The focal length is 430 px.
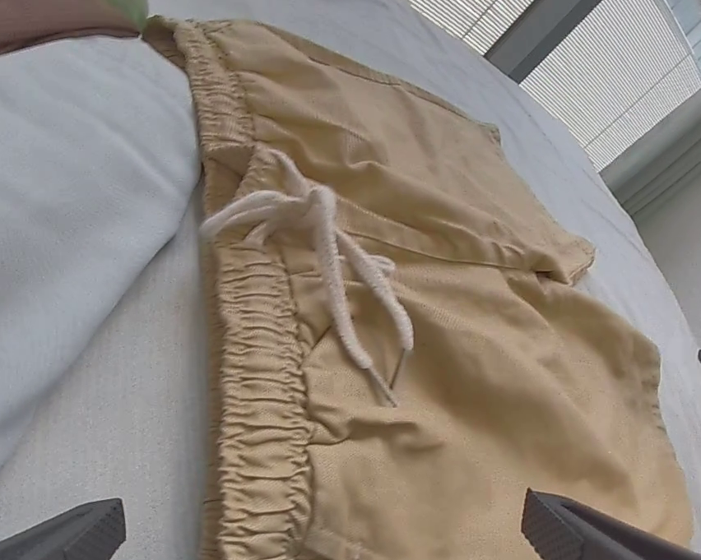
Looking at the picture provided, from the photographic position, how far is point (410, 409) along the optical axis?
175 mm

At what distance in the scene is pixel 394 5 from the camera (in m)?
0.809

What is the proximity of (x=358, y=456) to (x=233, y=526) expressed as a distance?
0.053 metres

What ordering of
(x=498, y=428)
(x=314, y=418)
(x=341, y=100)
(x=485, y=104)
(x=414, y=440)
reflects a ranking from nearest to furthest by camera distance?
(x=314, y=418)
(x=414, y=440)
(x=498, y=428)
(x=341, y=100)
(x=485, y=104)

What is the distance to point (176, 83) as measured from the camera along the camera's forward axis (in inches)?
7.14

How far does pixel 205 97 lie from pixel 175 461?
0.542ft

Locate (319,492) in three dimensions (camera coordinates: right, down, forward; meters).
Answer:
(-0.009, 0.064, 0.120)

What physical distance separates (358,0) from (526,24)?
0.965 meters

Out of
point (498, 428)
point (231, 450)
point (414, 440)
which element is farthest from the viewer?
point (498, 428)

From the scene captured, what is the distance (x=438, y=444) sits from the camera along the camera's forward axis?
0.170 m

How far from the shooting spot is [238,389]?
5.06 inches

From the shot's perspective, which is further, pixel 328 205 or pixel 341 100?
pixel 341 100

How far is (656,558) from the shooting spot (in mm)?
54

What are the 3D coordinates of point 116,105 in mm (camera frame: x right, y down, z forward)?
(-91, -70, 146)

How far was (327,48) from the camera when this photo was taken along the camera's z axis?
36.0 centimetres

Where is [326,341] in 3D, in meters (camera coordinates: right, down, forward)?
(-0.009, 0.024, 0.165)

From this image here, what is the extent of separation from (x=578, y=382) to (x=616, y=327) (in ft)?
0.381

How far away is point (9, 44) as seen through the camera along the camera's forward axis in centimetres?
11.8

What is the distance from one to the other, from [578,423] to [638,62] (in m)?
1.682

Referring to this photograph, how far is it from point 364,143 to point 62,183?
6.48 inches

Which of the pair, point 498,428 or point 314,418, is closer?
point 314,418

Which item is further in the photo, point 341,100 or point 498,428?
point 341,100

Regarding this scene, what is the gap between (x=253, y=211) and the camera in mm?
167
